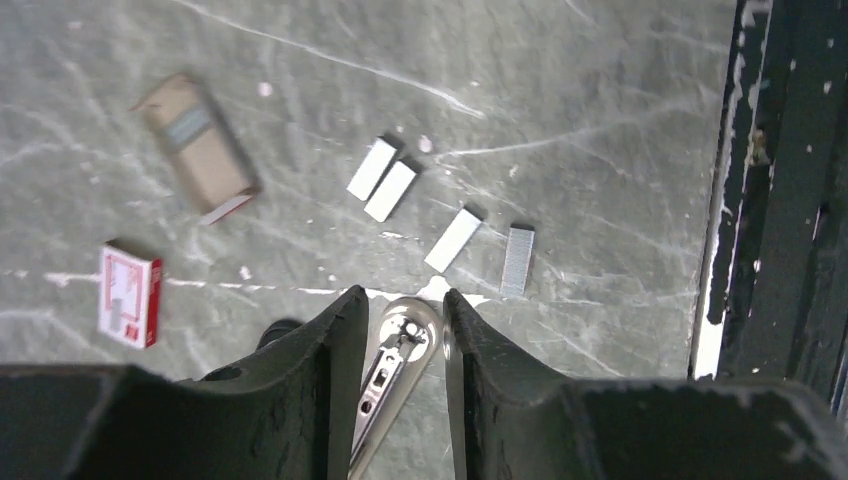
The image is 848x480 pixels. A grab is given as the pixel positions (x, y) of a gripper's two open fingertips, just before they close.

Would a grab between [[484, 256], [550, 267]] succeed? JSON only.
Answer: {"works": true}

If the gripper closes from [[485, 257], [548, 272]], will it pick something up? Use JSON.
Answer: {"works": true}

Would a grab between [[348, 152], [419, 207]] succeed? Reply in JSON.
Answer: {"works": true}

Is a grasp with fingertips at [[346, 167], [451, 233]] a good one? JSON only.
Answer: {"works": false, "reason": "blocked"}

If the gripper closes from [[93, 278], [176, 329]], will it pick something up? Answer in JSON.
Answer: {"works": true}

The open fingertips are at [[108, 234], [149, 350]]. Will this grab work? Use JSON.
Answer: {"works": true}

